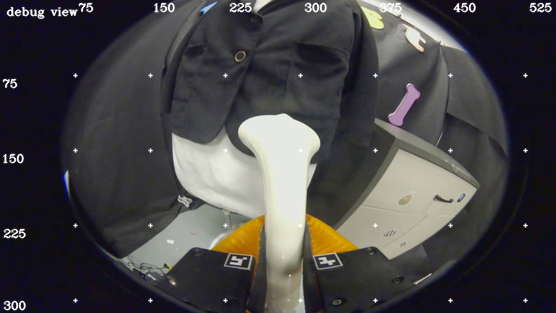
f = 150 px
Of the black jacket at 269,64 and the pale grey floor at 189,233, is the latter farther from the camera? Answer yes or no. Yes
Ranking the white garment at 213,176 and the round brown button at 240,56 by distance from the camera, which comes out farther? The white garment
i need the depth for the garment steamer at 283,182 Approximately 12.7 centimeters
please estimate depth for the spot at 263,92 Approximately 22.3 centimeters
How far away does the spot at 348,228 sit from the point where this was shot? Approximately 28.3 centimeters
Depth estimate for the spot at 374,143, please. Approximately 23.2 centimeters
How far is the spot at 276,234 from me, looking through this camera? Approximately 10.2 centimeters
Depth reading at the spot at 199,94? Approximately 23.3 centimeters
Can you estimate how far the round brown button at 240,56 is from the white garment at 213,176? Approximately 27.6 centimeters
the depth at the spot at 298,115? Approximately 22.7 centimeters
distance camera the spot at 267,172 Approximately 13.6 centimeters
